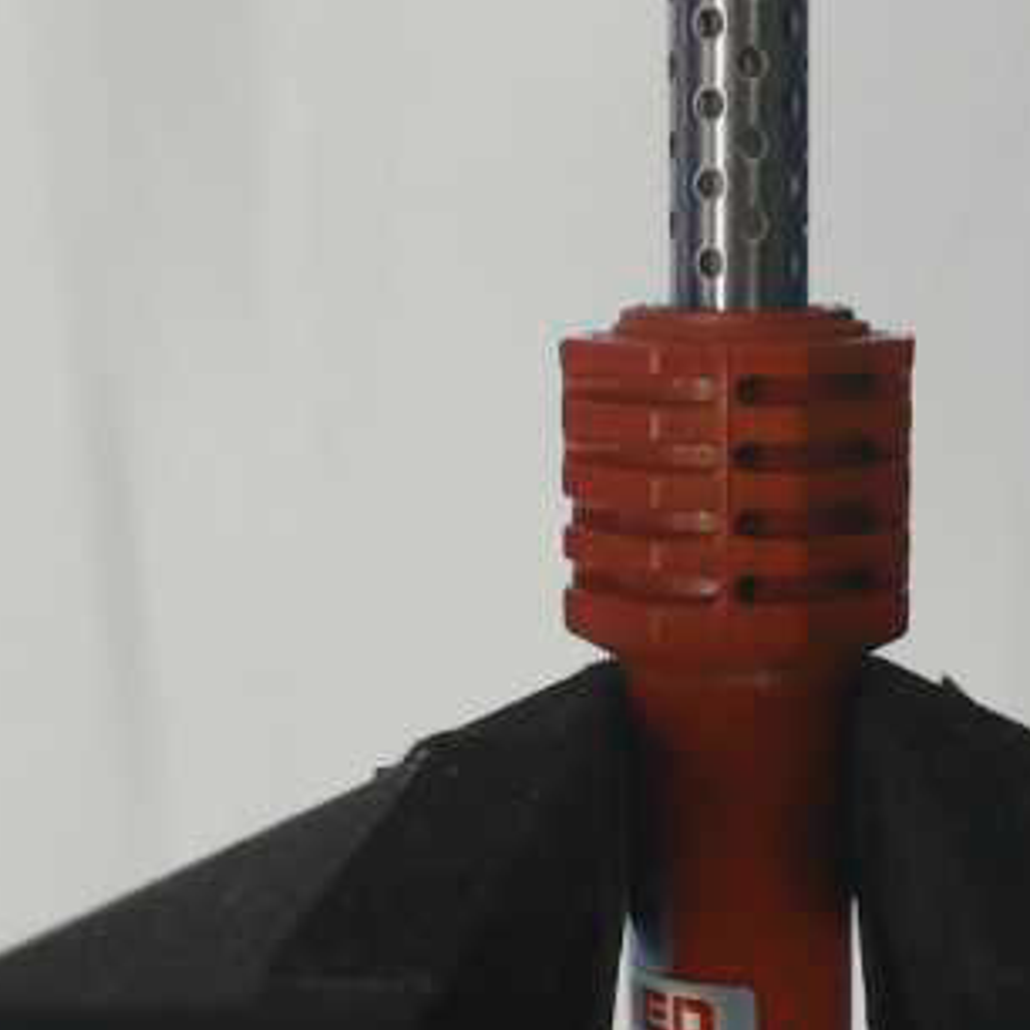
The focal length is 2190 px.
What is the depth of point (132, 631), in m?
0.281
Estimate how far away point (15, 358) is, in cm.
26.5
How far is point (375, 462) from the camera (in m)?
0.277
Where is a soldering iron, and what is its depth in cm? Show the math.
Position in the image: (738, 897)
Edge pixels: (570, 573), (907, 573)
Size in pixels = 907 − 570 = 337 px
Actual size ≈ 2.4 cm
Distance from the camera = focal length × actual size ÷ size in pixels = 2190 × 2.4 ÷ 337 = 15.6 cm
